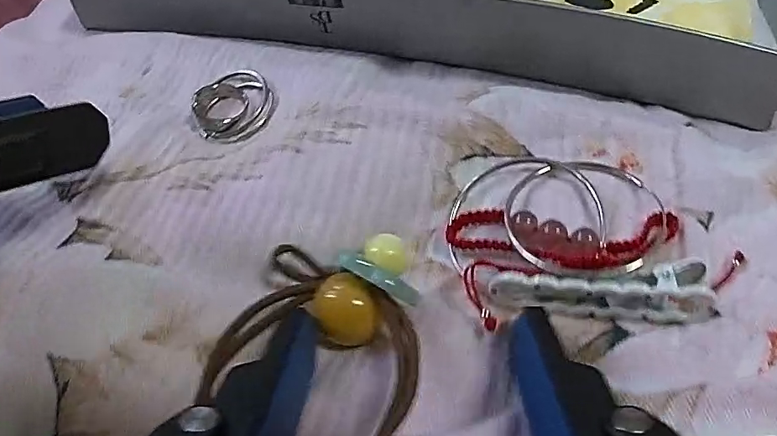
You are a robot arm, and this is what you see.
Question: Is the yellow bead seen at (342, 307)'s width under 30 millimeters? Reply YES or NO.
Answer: YES.

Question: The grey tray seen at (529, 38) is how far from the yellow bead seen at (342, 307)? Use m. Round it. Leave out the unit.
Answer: 0.11

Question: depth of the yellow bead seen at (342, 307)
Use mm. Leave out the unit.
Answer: 113

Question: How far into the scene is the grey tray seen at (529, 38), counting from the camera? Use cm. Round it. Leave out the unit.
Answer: 17

